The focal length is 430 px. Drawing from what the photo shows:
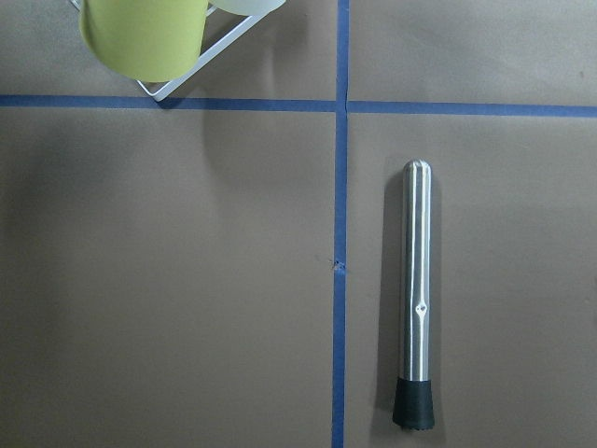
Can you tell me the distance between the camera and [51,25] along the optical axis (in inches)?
14.33

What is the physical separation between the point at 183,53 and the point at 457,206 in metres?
0.24

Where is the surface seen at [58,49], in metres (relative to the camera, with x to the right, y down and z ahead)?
(-0.202, -0.149, 0.363)

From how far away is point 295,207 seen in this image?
1.178ft

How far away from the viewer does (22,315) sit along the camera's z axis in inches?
13.82

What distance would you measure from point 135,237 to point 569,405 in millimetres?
382

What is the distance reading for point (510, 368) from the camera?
355 mm

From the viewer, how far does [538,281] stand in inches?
14.13

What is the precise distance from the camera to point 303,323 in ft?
1.16

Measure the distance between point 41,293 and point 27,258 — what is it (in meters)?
0.03

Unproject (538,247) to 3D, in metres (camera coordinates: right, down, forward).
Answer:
(0.199, 0.018, 0.360)

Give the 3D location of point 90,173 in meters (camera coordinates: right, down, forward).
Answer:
(-0.172, -0.044, 0.358)

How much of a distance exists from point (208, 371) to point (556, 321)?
0.29m

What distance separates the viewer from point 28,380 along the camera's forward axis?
0.35 metres

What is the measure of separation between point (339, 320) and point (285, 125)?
6.59 inches

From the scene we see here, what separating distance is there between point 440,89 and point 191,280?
26.2cm

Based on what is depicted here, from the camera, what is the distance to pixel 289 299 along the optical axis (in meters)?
0.35

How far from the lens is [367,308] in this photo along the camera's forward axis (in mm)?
356
